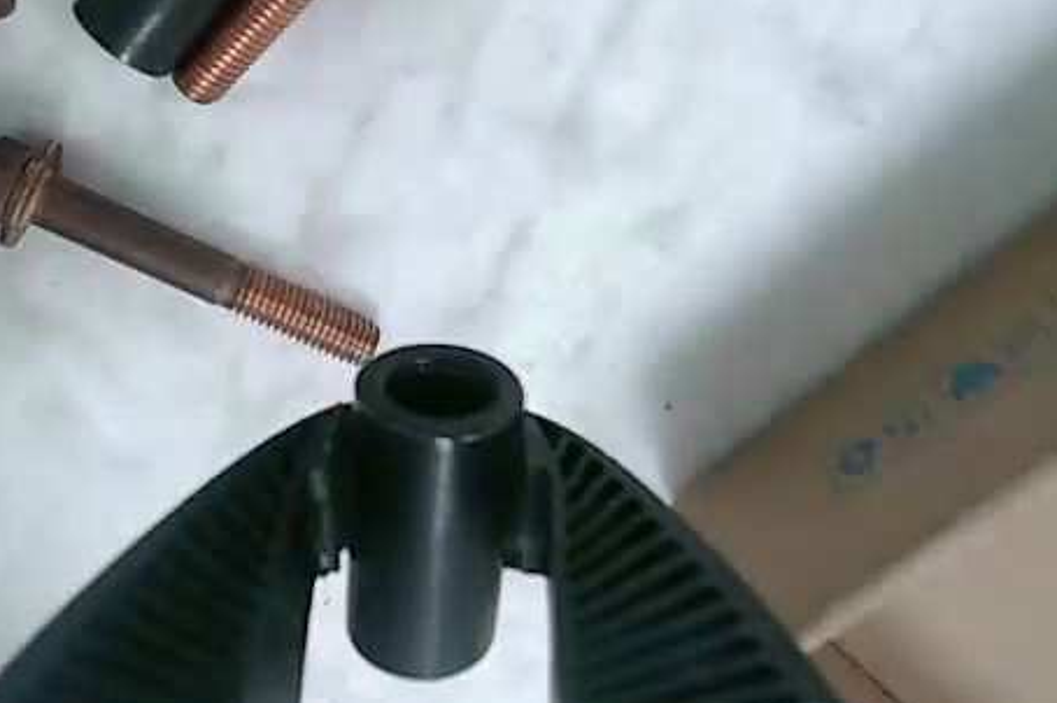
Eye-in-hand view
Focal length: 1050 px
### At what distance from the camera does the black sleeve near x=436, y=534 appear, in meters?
0.122 m

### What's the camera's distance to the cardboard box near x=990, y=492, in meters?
0.155 m

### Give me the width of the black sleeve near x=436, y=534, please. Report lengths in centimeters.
2.7 cm

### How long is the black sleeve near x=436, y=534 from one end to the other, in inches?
1.6 in

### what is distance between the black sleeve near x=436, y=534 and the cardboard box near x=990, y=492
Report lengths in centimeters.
8.7 cm

